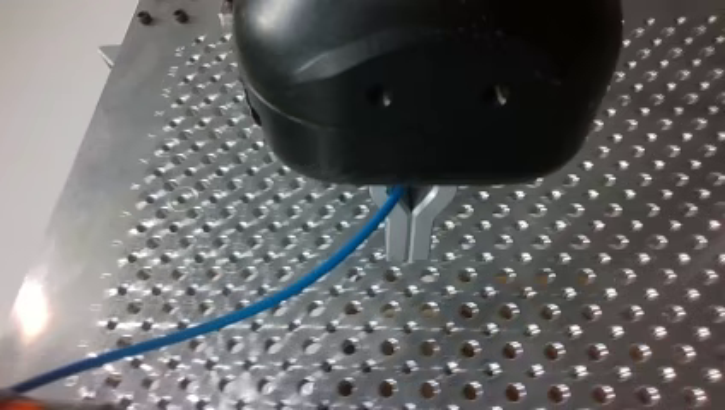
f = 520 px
I'm trying to tell which is farther from the camera, point 481,337 or point 163,98. Answer: Point 163,98 is more distant.
depth of point 618,72 Answer: Depth: 13.5 in.
distance from camera to point 106,385? Answer: Roughly 10.6 in.
Checking: how far is point 161,163 from my camera right now? Answer: About 13.3 in from the camera.
I need to know which is nearer the camera, point 132,327 or point 24,217. Answer: Point 132,327 is nearer the lens.
